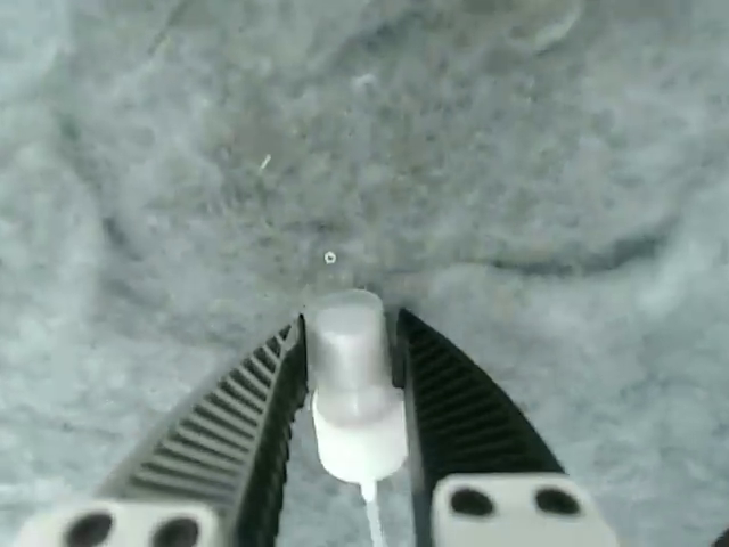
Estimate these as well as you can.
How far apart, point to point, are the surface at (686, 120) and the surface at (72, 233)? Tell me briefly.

roughly 15.5 centimetres

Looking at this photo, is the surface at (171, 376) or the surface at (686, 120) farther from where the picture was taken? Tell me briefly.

I think the surface at (171, 376).

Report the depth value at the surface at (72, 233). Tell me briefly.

Roughly 13.5 centimetres from the viewpoint.

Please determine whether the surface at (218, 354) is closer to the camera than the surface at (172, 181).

Nope

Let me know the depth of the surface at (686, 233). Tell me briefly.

I'd say 13.4 centimetres.

